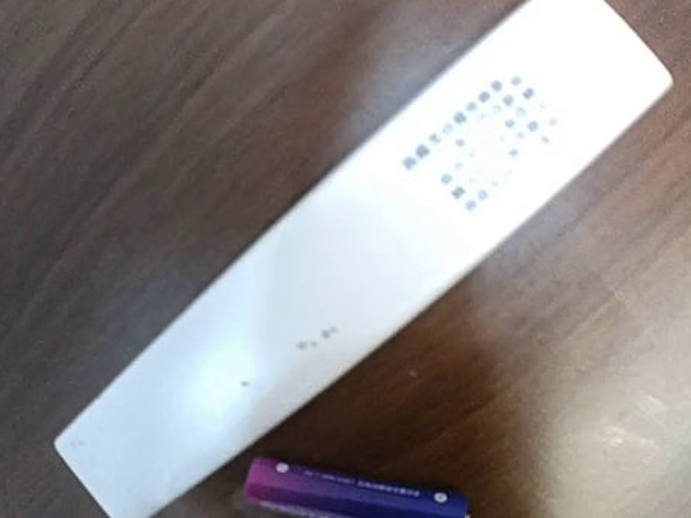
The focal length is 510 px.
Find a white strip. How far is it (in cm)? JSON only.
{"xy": [559, 79], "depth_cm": 7.6}
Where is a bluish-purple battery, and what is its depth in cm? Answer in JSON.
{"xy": [394, 509], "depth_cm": 8.9}
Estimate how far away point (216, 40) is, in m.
0.10
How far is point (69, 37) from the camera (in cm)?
10.4
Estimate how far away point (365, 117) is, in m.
0.09
